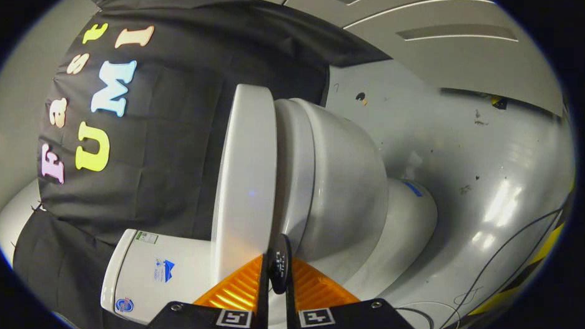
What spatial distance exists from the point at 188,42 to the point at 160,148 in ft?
2.43

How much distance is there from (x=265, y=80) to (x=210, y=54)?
0.38m

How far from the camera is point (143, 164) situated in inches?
37.68

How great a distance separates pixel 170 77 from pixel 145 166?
24.20 inches

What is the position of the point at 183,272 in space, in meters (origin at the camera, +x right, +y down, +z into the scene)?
(-0.254, 0.296, 0.357)

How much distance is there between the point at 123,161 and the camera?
2.970 ft

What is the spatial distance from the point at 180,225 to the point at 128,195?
0.42m

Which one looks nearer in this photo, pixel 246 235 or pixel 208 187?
pixel 246 235

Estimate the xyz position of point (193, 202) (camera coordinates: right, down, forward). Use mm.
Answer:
(-603, 268, 1105)

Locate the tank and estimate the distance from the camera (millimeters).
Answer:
(155,274), 318 millimeters

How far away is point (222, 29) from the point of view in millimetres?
817

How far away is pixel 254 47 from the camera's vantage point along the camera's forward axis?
0.95 m

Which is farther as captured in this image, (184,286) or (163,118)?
(163,118)

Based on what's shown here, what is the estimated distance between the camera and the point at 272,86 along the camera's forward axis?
3.436ft

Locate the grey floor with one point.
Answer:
[474, 186]

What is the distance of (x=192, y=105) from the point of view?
95.8 cm

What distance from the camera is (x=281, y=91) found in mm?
1071

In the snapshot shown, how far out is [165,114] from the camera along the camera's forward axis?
926 millimetres

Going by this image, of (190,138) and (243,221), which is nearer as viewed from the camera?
(243,221)
